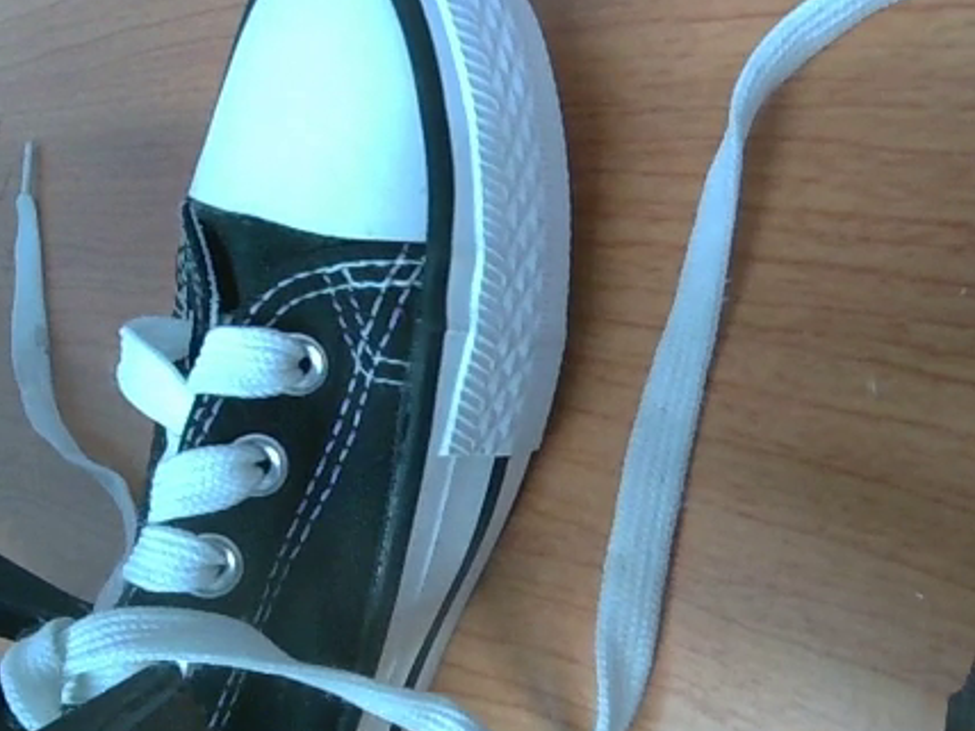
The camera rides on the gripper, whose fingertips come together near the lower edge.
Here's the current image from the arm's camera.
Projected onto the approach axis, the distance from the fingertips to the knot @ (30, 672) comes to 2.9 cm.
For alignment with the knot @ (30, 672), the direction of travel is left.
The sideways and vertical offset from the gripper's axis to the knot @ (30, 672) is 8.1 cm left and 2.2 cm down.
